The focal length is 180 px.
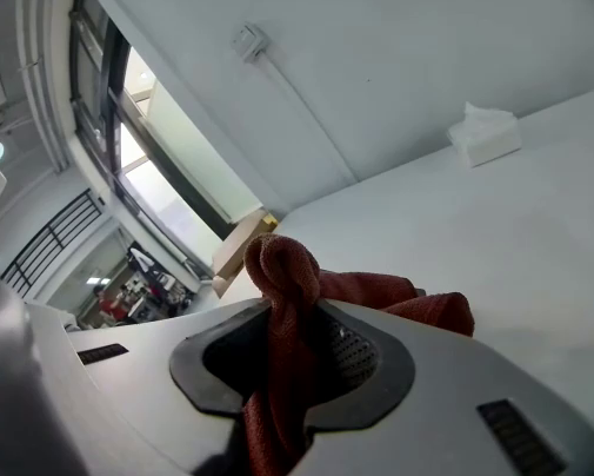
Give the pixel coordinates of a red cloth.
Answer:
[288,265]

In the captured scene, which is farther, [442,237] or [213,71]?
[213,71]

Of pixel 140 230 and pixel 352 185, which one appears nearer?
pixel 352 185

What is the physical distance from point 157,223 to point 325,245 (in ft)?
10.182

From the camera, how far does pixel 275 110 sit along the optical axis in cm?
42.7

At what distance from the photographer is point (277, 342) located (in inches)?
3.71

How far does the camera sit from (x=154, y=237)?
294.3cm

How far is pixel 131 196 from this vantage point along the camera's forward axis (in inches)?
85.06

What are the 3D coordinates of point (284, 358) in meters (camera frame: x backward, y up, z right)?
(-0.095, -0.070, -0.007)

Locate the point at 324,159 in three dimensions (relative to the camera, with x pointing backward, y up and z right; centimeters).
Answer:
(-48.7, 22.8, 8.1)

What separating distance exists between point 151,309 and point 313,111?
409.5cm

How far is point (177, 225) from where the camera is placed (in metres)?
2.572

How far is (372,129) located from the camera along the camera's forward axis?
0.380 meters

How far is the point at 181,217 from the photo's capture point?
2.558 metres

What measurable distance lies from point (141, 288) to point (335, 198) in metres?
4.074

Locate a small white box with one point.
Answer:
[484,134]

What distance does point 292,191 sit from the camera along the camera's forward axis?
611mm

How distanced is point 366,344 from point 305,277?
45 mm

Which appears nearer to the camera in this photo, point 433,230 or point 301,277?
point 301,277
